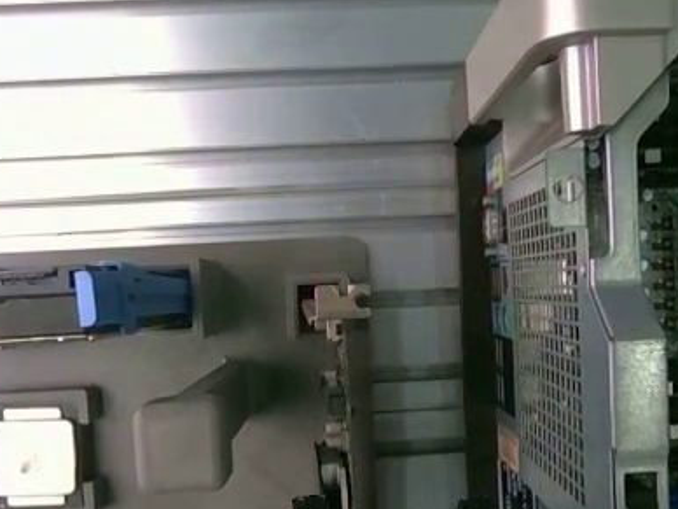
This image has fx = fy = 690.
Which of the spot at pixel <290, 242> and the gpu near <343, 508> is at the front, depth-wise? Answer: the gpu near <343, 508>
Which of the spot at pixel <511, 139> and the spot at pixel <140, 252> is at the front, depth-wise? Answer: the spot at pixel <511, 139>
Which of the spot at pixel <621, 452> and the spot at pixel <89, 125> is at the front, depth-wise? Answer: the spot at pixel <621, 452>
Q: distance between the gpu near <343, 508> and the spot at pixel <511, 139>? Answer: 176 mm
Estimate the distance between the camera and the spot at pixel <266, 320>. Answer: 360 mm
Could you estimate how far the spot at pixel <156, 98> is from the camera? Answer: 371 mm
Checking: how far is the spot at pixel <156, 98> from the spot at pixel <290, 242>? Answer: 103 mm
